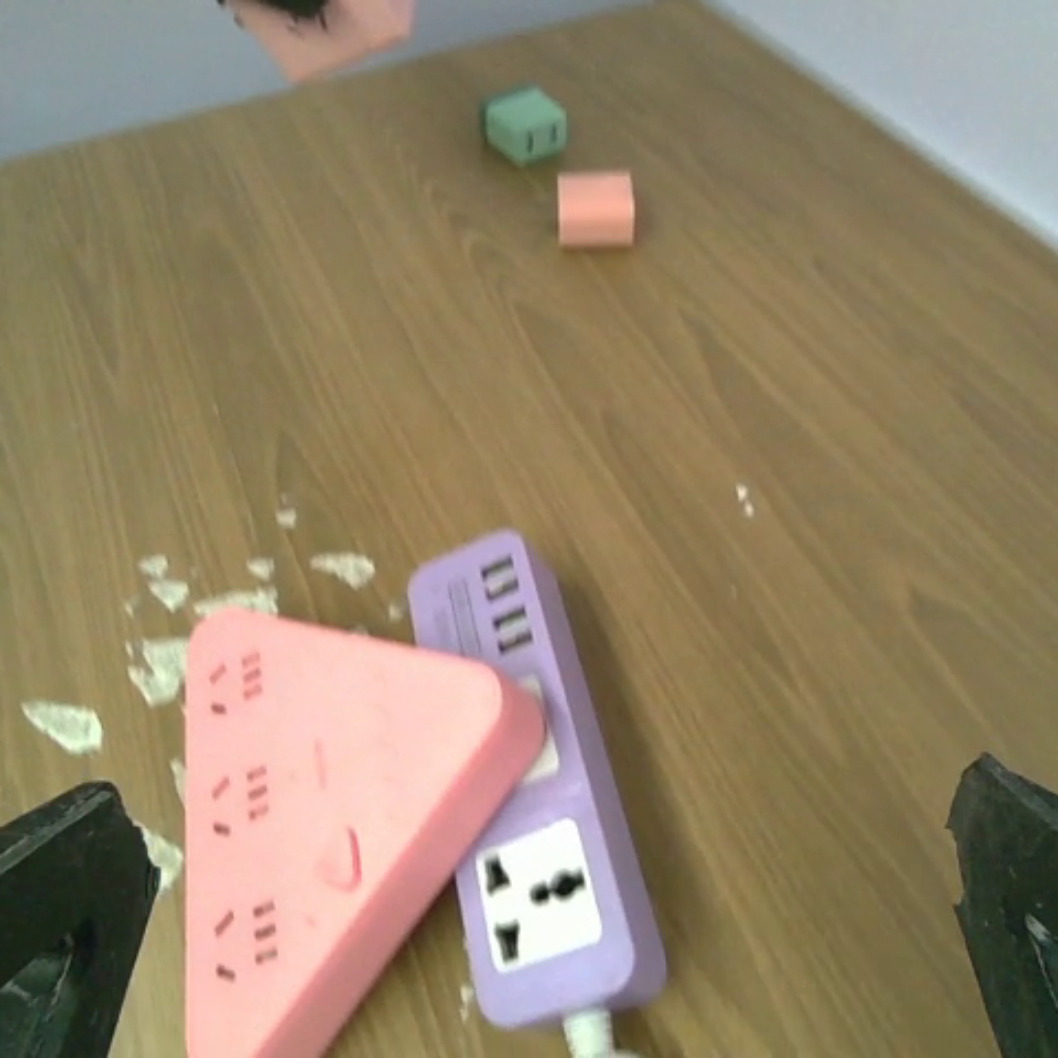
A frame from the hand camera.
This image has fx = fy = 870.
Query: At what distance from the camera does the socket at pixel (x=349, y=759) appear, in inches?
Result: Roughly 10.2 in from the viewpoint.
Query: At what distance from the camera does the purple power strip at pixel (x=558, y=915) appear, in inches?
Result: Roughly 9.6 in from the viewpoint.
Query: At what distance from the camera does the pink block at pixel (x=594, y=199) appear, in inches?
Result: Roughly 18.6 in from the viewpoint.
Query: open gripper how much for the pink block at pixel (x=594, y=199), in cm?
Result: roughly 4.1 cm
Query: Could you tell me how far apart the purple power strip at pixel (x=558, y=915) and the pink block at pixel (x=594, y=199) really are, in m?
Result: Best guess: 0.372 m.
